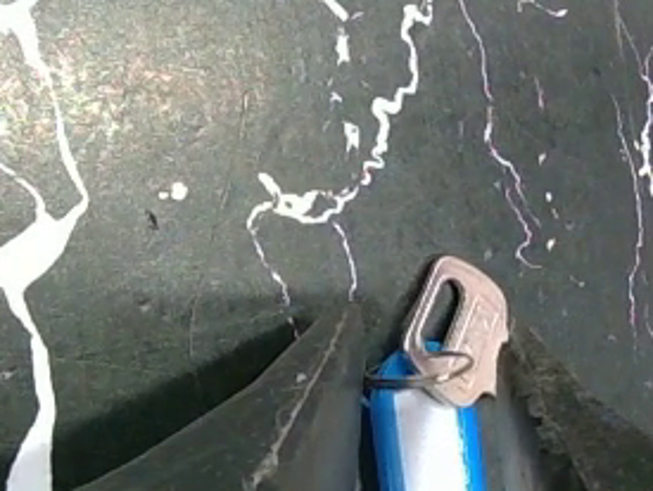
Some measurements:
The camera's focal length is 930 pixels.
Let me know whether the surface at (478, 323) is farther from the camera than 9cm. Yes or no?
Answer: yes
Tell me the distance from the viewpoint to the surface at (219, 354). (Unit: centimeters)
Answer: 14.3cm
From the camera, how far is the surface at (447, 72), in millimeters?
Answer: 167mm
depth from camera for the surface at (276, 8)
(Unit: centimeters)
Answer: 15.0cm
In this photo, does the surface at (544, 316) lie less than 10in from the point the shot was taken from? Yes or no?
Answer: yes
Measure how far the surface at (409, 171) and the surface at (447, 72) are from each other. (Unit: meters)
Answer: 0.021m
